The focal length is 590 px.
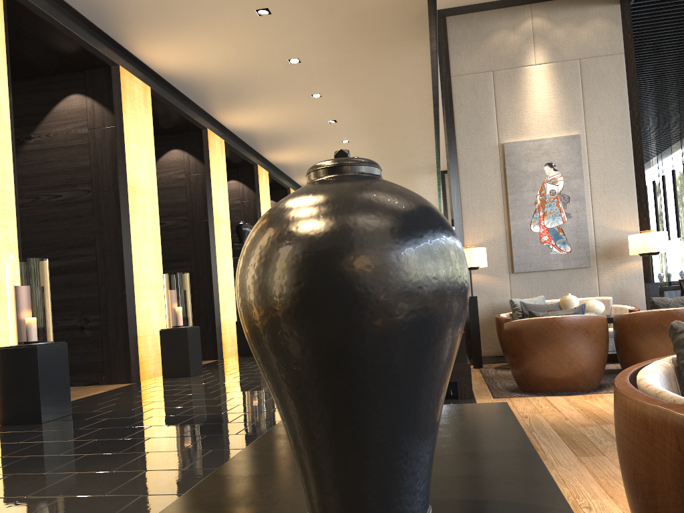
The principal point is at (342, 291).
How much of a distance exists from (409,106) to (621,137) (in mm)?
5052

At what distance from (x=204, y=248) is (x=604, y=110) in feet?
22.3

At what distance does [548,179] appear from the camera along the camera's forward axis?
22.0 ft

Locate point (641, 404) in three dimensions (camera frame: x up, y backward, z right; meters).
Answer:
(-0.24, -1.27, 0.64)

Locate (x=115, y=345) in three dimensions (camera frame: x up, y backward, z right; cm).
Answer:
(-69, -764, -293)

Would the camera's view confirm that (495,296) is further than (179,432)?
Yes

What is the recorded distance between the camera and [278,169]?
49.5 feet

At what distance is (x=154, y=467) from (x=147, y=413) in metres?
1.96

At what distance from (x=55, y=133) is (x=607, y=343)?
7125mm

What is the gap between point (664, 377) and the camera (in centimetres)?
151

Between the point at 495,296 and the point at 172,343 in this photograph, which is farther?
the point at 172,343

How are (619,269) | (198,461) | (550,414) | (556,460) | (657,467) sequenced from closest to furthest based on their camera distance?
(657,467) → (556,460) → (198,461) → (550,414) → (619,269)

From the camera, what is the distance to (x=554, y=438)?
3201 millimetres

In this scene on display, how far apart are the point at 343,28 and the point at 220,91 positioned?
274 centimetres

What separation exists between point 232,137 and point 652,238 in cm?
841

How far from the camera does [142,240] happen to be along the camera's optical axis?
317 inches

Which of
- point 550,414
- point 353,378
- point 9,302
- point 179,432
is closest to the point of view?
point 353,378

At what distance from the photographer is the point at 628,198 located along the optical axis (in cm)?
659

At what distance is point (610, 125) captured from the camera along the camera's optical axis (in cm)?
663

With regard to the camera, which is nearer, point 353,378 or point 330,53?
point 353,378

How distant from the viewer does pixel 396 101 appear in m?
10.6

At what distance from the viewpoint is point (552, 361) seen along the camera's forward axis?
447 centimetres

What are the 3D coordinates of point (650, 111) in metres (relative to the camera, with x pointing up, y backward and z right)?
(3.31, -10.90, 5.69)
